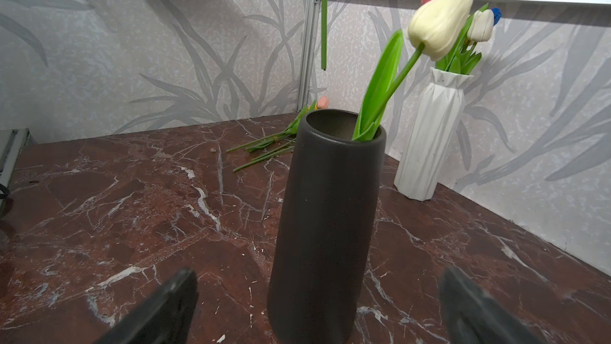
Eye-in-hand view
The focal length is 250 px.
Suppose the cream tulip near (438, 20) gets carried past the black vase near (328, 214) to its far side. Would it go right or left across the image? left
Which side of the black vase near (328, 214), left or right in the camera view, faces away from the cream tulip near (438, 20)? left
